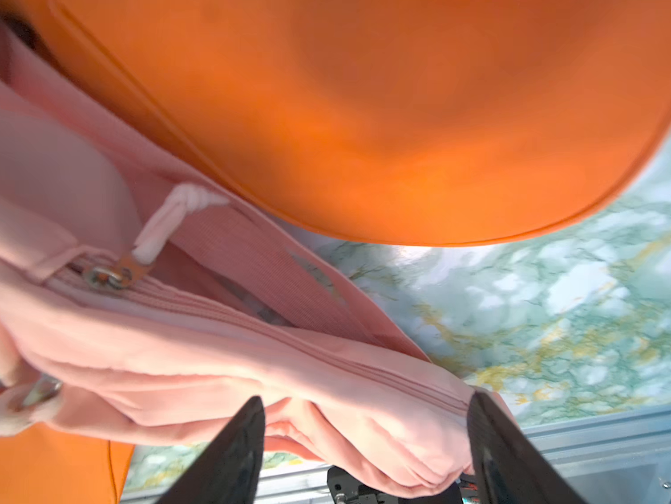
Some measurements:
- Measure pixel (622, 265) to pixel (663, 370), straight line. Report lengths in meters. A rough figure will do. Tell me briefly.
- A string stretched from pixel (622, 265) to pixel (663, 370) would measure 0.14 m.
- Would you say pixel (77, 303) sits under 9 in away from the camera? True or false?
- true
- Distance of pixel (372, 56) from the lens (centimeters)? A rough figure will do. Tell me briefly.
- The camera is separated from pixel (372, 56) by 12 cm.
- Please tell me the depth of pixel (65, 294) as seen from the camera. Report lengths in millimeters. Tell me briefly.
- The z-distance from the camera to pixel (65, 294) is 103 mm.
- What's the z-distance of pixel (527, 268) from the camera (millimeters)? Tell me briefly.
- Seen from the camera, pixel (527, 268) lies at a depth of 212 mm.
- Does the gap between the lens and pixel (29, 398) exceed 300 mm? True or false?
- false
